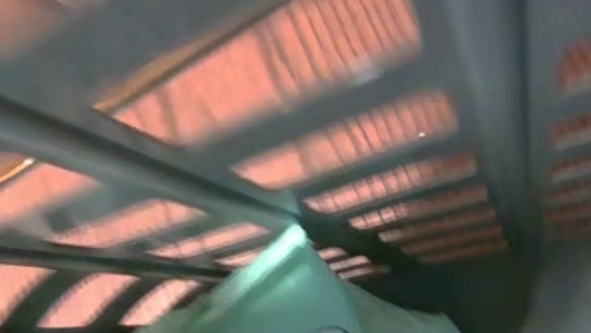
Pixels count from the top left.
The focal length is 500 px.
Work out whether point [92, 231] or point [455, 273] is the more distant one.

Probably point [455, 273].

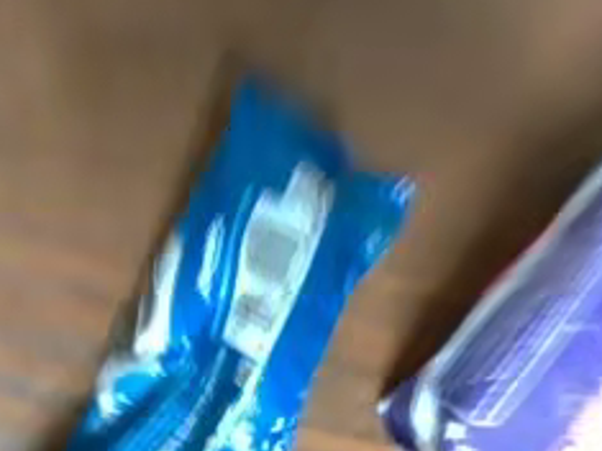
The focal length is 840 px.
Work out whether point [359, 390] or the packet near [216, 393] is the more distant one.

Probably point [359, 390].

